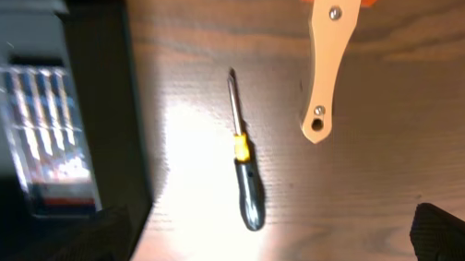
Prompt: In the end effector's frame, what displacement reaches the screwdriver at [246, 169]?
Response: Shift 0.8 in left, 2.9 in down and 5.5 in forward.

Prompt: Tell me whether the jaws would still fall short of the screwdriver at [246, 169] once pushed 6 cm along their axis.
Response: Yes

